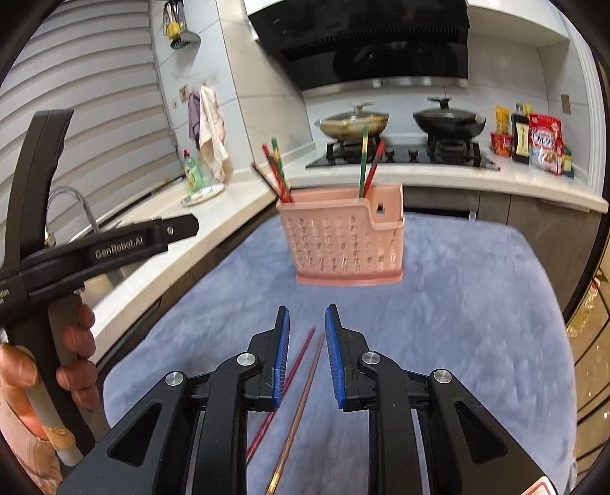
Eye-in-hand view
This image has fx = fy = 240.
The camera's distance to point (329, 60) is greater than its distance to point (297, 195) by 18.3 inches.
The camera's distance to point (345, 427) is greater than its distance to point (256, 377) by 5.1 inches.
The camera's distance to point (311, 289) is greater than its distance to point (405, 300) by 2.6 inches.
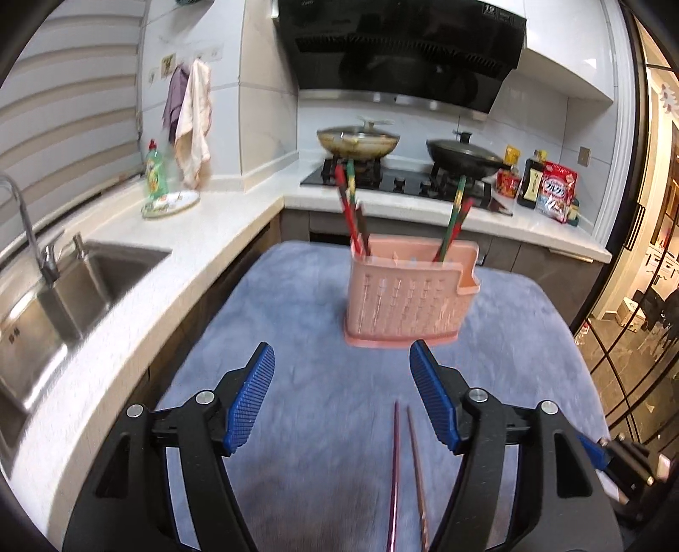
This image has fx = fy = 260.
The camera's distance to point (369, 232) is greater than its distance to point (200, 301) by 14.4 inches.
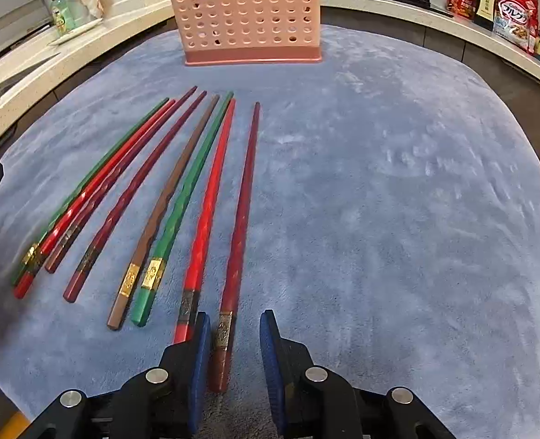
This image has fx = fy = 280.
The camera's distance to point (222, 6) is greater than its distance to point (100, 341) by 5.8 inches.
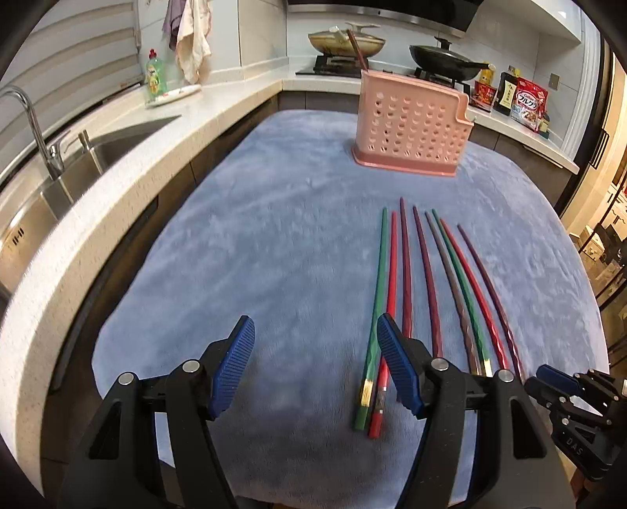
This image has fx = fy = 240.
The camera's distance to point (475, 122) is greater than its distance to point (450, 100) by 13.9 inches.
